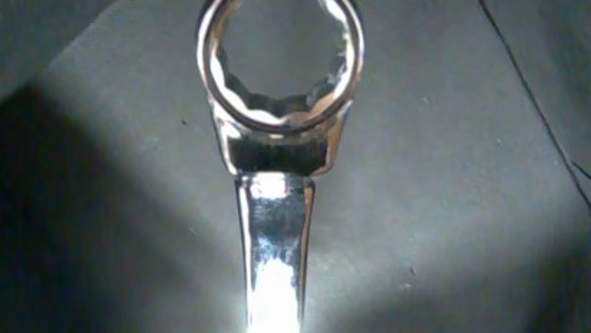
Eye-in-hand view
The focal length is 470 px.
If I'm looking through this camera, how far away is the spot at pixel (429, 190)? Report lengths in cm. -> 16 centimetres
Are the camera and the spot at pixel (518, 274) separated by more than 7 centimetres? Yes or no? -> Yes
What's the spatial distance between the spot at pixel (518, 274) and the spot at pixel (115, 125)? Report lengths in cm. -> 15 centimetres
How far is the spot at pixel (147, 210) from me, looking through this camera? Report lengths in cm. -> 17 centimetres
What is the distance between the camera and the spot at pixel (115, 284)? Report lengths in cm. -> 19 centimetres
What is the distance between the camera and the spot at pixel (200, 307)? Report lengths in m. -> 0.19 metres
